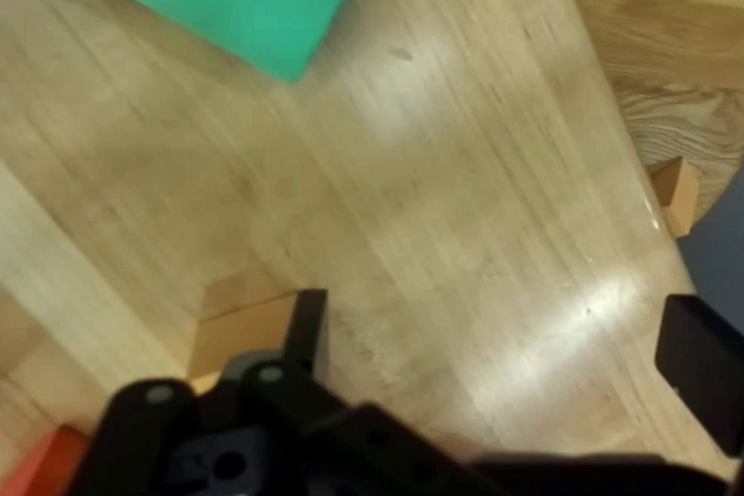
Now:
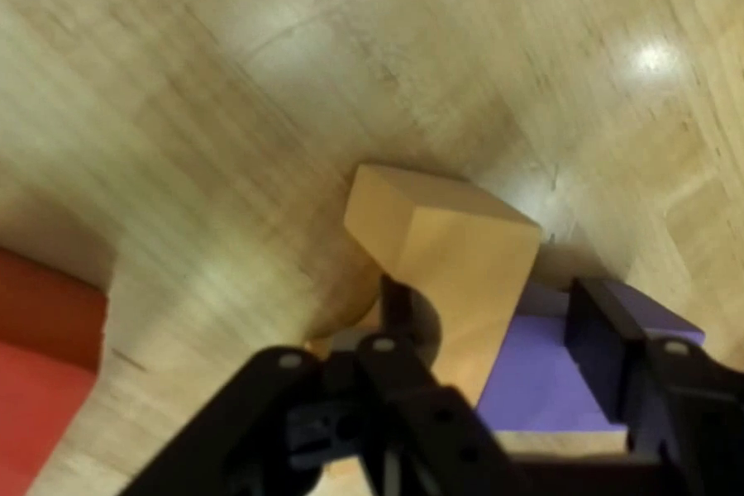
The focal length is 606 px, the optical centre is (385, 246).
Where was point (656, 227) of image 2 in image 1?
hidden
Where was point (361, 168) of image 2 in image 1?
hidden
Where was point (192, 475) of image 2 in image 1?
on the gripper
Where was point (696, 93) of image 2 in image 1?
[617, 376]
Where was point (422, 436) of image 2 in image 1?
on the gripper
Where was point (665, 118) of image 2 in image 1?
[589, 391]
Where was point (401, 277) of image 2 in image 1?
moved
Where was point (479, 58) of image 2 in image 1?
[435, 343]
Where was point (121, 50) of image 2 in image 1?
[185, 325]
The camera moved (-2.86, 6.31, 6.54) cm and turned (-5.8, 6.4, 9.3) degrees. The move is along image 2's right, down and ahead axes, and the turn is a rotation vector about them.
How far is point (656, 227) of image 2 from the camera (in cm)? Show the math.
Same point in image 1: hidden, so can't triangulate
Depth by eye ≈ 21.4 cm
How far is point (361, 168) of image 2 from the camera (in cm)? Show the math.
Same point in image 1: hidden, so can't triangulate
Depth by eye ≈ 16.3 cm
